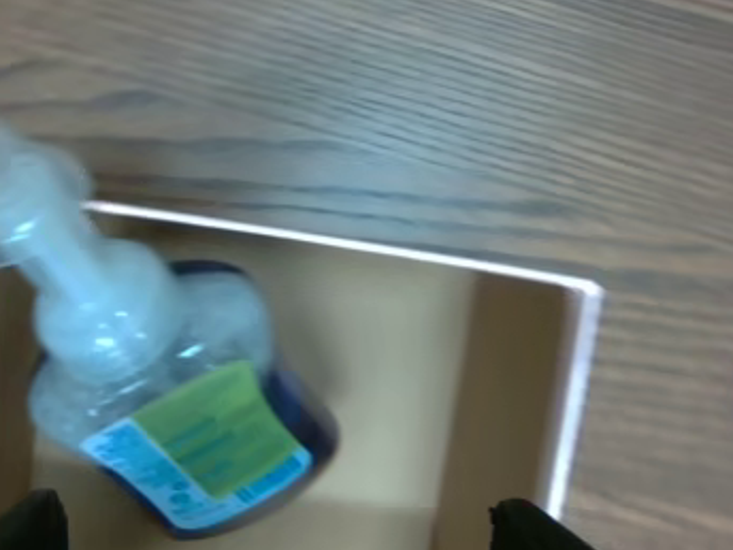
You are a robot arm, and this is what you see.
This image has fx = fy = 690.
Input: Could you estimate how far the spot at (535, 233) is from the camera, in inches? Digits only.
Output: 12.5
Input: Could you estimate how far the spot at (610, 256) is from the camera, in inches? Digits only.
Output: 12.8
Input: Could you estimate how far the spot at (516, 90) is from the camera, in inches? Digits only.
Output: 12.3
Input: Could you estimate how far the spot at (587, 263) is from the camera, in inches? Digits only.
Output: 12.7
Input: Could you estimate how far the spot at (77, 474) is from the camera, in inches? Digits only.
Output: 11.4
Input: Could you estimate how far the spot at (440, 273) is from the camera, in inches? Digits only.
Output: 12.3
